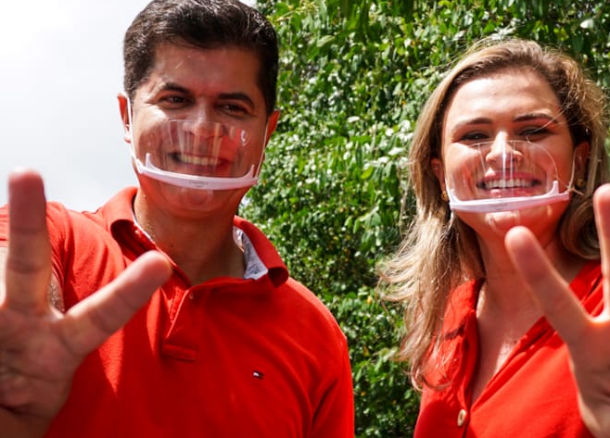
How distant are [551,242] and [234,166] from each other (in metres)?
0.62

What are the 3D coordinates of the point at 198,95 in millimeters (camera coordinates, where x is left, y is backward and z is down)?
(199, -2044, -232)

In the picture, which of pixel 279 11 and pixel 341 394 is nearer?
pixel 341 394

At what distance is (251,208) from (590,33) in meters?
6.64

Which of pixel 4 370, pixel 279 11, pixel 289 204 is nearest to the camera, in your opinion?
pixel 4 370

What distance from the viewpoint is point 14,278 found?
1.33 m

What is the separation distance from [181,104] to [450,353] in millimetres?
714

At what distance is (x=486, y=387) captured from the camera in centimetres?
195

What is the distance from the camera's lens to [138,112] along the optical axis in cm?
207

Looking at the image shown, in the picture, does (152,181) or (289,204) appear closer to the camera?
(152,181)

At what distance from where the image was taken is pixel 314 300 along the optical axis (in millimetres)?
2186

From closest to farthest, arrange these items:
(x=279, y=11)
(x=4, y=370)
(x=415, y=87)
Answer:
(x=4, y=370) → (x=279, y=11) → (x=415, y=87)

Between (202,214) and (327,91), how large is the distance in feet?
17.7

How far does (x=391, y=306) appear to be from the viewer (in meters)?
6.98

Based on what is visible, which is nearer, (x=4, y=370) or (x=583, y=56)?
(x=4, y=370)

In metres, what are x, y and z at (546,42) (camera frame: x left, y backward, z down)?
(-1.06, -4.69, -0.78)

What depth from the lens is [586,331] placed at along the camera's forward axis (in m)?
1.28

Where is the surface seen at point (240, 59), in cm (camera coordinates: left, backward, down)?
(12, -208, -31)

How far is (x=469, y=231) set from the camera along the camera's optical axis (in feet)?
7.65

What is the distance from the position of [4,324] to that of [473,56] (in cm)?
121

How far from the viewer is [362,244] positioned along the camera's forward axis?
517 centimetres

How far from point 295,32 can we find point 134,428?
2912 mm

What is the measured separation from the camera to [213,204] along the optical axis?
2017 mm
